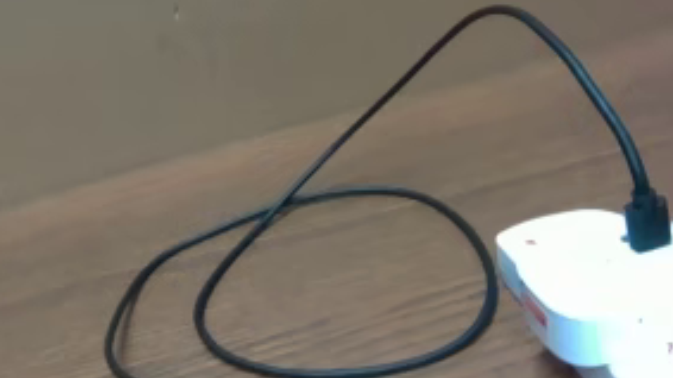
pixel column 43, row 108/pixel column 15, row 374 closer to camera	pixel column 15, row 374
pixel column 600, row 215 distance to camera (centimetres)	40.9
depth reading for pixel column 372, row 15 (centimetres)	61.7
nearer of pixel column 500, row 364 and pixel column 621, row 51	pixel column 500, row 364
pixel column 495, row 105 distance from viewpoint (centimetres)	59.8
